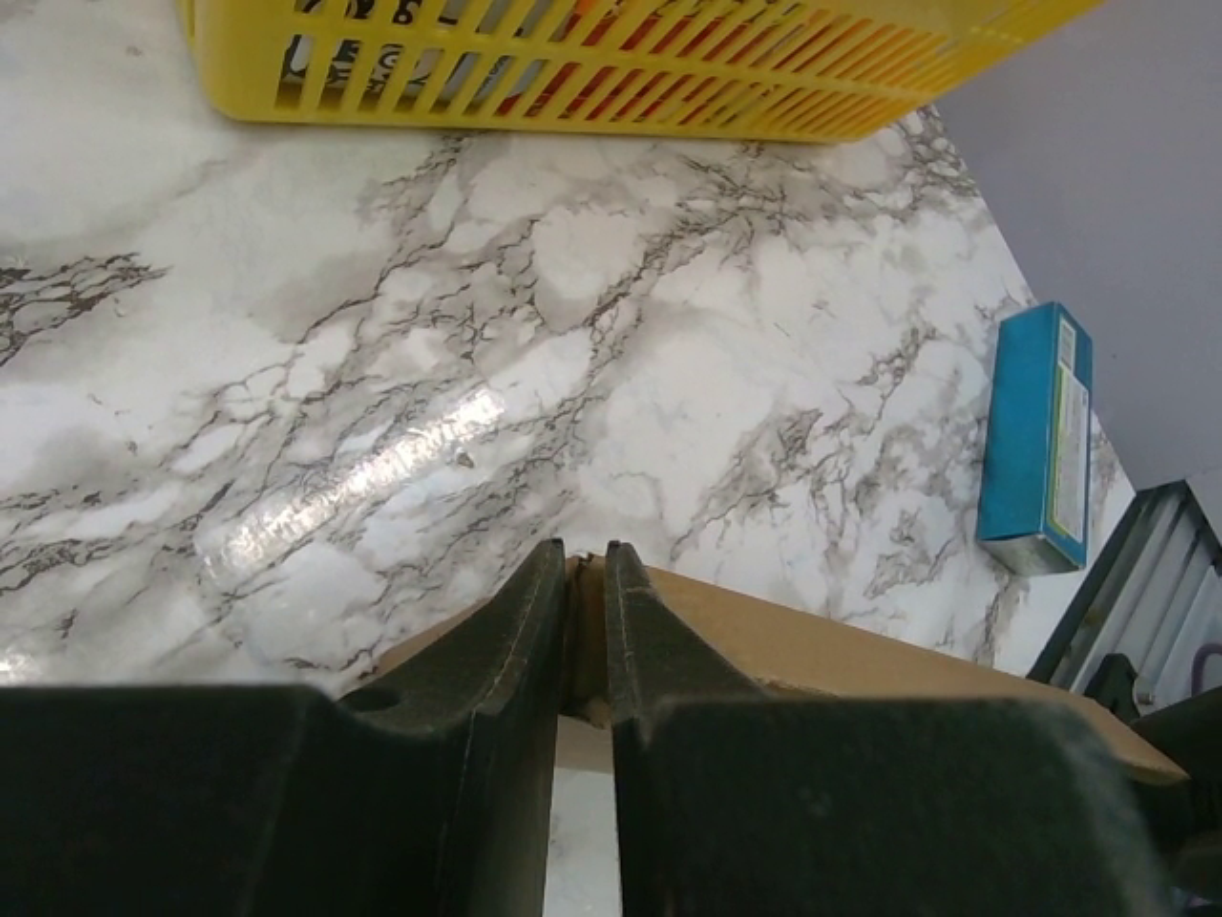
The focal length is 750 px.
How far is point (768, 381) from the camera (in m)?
0.387
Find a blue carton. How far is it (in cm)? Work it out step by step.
Location: (1033, 524)
Edges: (987, 436), (1090, 440)
Size in pixels = √((1090 − 987)² + (440 − 436)²) = 103 px
True size ≈ 6.3 cm
Depth = focal length × true size / size in pixels = 750 × 6.3 / 103 = 45.9 cm
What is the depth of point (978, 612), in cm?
43.8
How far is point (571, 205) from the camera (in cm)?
34.5
